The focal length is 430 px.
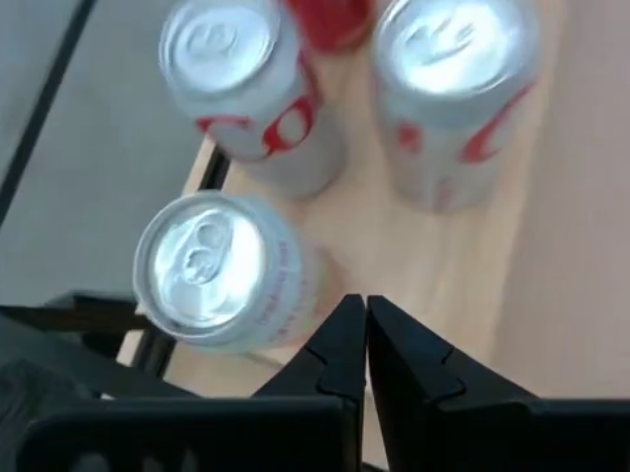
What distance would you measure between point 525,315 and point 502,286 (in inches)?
1.05

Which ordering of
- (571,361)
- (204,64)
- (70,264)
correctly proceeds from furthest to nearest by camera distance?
1. (70,264)
2. (571,361)
3. (204,64)

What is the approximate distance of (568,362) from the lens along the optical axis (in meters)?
0.27

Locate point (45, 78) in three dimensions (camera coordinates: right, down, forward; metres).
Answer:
(-0.994, -0.583, 1.582)

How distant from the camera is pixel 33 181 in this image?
1468 mm

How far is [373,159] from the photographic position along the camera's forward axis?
327mm

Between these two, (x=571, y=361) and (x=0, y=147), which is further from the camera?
(x=0, y=147)

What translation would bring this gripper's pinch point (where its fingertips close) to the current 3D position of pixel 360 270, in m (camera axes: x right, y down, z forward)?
(0.020, 0.005, 0.195)

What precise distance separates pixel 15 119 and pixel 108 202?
583 mm

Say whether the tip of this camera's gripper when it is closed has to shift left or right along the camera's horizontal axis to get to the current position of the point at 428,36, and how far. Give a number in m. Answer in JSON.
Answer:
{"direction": "right", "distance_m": 0.029}

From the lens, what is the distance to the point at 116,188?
135.6cm

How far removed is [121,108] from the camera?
4.778 feet

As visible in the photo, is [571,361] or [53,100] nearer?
[571,361]

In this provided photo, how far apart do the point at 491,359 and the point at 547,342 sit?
44 mm

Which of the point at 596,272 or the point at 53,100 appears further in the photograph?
the point at 53,100

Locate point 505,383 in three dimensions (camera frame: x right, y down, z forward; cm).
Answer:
(2.8, 2.2, 6.2)

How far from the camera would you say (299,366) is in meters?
0.07

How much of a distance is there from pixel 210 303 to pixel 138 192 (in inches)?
49.65

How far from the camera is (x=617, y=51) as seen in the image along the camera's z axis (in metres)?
0.30

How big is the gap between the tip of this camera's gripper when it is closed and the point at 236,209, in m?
0.10

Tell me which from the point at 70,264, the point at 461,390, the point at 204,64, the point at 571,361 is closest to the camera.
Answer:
the point at 461,390

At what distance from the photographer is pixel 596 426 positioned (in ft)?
0.12

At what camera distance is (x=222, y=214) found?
188 millimetres

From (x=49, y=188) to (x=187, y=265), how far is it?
4.972 feet

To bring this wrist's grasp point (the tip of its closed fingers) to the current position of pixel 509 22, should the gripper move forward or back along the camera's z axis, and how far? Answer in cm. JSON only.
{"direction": "forward", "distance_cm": 3.7}

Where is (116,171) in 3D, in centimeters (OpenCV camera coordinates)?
(-63.8, -20.8, 137.7)

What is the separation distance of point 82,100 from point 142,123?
0.999 ft
